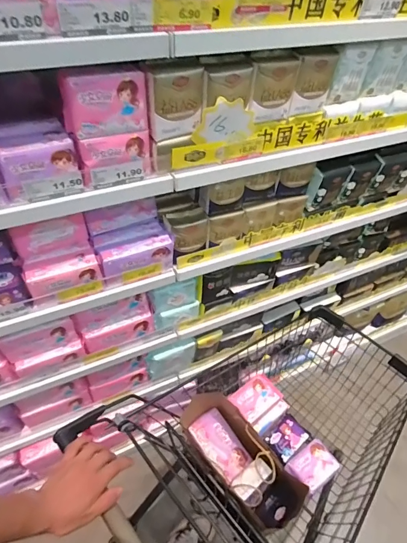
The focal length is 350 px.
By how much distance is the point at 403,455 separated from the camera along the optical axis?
148.4cm

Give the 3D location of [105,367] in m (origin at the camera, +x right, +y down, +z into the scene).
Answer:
(-0.288, 0.281, 1.024)

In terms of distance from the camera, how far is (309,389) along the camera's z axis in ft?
3.856

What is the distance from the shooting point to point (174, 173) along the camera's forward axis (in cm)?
65.7

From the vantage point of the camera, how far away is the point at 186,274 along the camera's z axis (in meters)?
0.868

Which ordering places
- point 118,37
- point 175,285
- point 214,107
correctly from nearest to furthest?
1. point 118,37
2. point 214,107
3. point 175,285

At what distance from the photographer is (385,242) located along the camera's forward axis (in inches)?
49.34

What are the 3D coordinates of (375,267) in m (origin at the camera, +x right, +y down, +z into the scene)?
(0.672, -0.015, 1.364)

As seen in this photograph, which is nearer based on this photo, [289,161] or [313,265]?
[289,161]

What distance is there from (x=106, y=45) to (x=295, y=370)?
1143 millimetres

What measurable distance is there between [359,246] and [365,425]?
57.6cm

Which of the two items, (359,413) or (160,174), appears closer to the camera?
(160,174)

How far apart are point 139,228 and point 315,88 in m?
0.459

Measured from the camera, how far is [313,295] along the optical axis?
1.343 meters

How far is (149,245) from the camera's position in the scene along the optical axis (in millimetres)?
763

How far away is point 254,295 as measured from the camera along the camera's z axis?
108.5 cm

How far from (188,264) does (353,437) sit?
74.5 cm

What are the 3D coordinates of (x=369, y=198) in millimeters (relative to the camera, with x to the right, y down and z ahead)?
(473, -207, 999)

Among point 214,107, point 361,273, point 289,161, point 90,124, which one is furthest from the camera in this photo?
point 361,273

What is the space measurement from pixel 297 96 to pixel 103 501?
757 mm

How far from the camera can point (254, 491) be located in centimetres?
76.4

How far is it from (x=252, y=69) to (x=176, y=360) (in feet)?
2.808

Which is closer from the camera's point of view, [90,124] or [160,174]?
[90,124]
